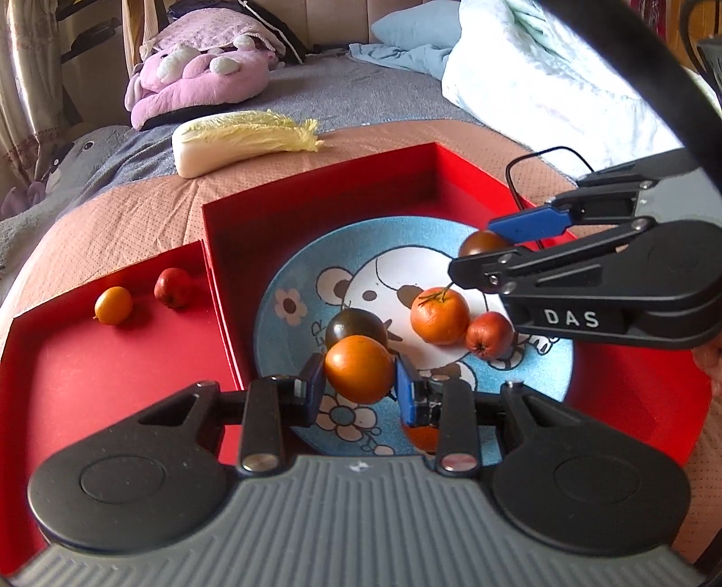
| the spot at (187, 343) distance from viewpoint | 23 cm |
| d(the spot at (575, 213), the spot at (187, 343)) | 27 cm |
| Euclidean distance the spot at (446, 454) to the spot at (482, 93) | 61 cm |
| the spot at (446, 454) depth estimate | 6 cm |
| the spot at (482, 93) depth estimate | 50 cm |
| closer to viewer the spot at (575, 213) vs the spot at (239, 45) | the spot at (575, 213) |
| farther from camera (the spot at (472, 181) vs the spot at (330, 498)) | the spot at (472, 181) |
